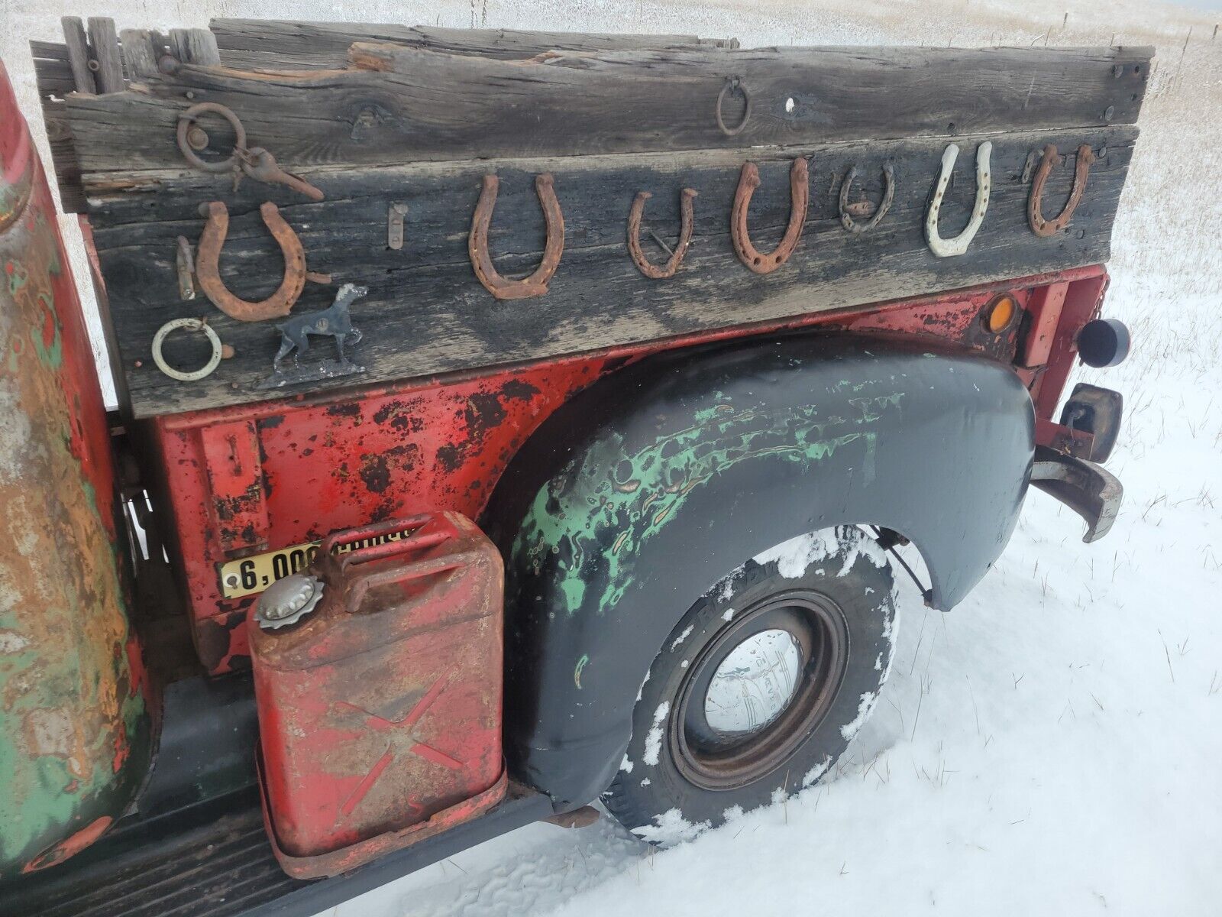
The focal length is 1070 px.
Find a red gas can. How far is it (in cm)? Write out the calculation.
Position in the image: (379, 691)
Edge pixels: (330, 874), (425, 515)
Apparent size = √((425 − 330)² + (874 − 515)²) = 371 px
Physical size ≈ 51.0 cm
Distance from the camera = focal length × physical size / apparent size = 1070 × 51.0 / 371 = 147.1 cm
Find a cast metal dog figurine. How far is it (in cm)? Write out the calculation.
Position in the image: (319, 328)
Edge pixels: (273, 388), (368, 289)
Apparent size = √((368 − 273)² + (388 − 289)²) = 137 px
Physical size ≈ 17.5 cm
Distance from the camera = focal length × physical size / apparent size = 1070 × 17.5 / 137 = 136.7 cm
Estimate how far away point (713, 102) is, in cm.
152.8
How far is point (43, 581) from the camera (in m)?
1.250
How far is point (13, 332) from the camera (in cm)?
121.5
